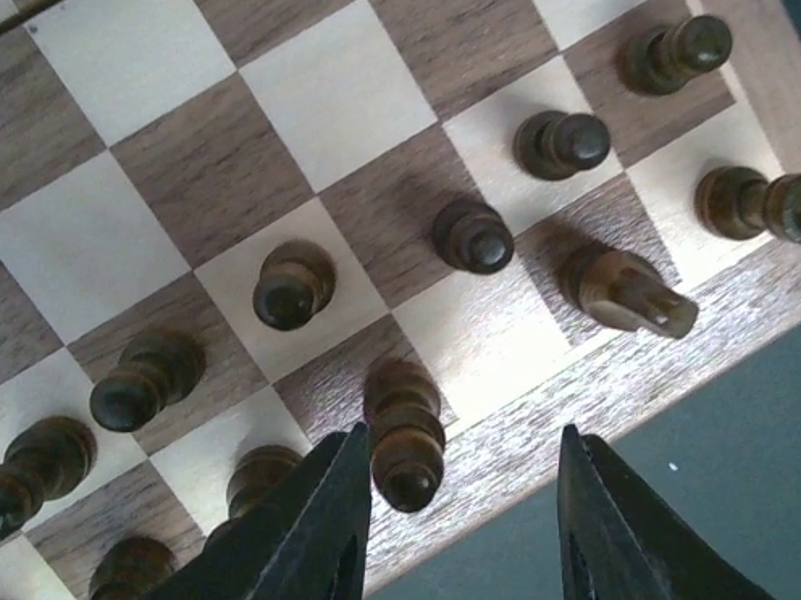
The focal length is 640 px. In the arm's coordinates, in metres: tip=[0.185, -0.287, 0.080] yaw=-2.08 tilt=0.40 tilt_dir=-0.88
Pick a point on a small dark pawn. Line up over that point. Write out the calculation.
Small dark pawn: pixel (472, 239)
Where the gripper would land: (448, 414)
Offset right in the picture ≈ 0.003 m
Offset up in the picture ≈ 0.033 m
Picture right, in the arm's axes = (cos(yaw), sin(yaw)) = (cos(-2.08), sin(-2.08)) = (-0.487, -0.873)
Picture up, in the arm's axes = (-sin(yaw), cos(yaw)) = (0.873, -0.487)
Move = offset right × picture right + offset up × picture up = 0.003 × (-0.487, -0.873) + 0.033 × (0.873, -0.487) = (0.027, -0.019) m
New position = tip + move = (0.185, -0.287) + (0.027, -0.019) = (0.212, -0.306) m
Distance to move = √(0.027² + (-0.019)²) = 0.033 m
Lined up already (within 0.02 m)? 0.033 ≥ 0.02, so no
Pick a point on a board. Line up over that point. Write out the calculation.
Board: pixel (318, 65)
Where the gripper would land: (448, 414)
Offset right in the picture ≈ -0.025 m
Offset up in the picture ≈ 0.067 m
Picture right, in the arm's axes = (cos(yaw), sin(yaw)) = (cos(-2.08), sin(-2.08)) = (-0.487, -0.873)
Picture up, in the arm's axes = (-sin(yaw), cos(yaw)) = (0.873, -0.487)
Move = offset right × picture right + offset up × picture up = -0.025 × (-0.487, -0.873) + 0.067 × (0.873, -0.487) = (0.071, -0.011) m
New position = tip + move = (0.185, -0.287) + (0.071, -0.011) = (0.256, -0.298) m
Distance to move = √(0.071² + (-0.011)²) = 0.072 m
Lined up already (within 0.02 m)? 0.072 ≥ 0.02, so no
